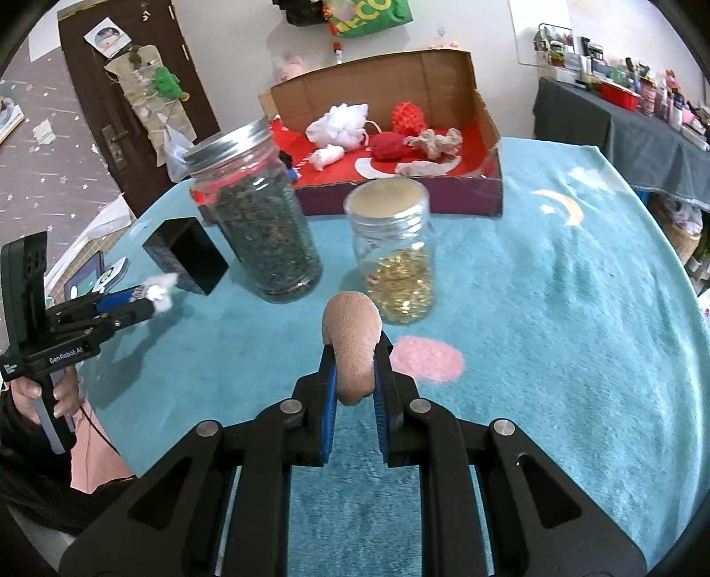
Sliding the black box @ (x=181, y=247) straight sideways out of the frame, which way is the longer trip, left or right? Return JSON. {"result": "right"}
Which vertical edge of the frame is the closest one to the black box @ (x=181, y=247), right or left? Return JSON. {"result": "left"}
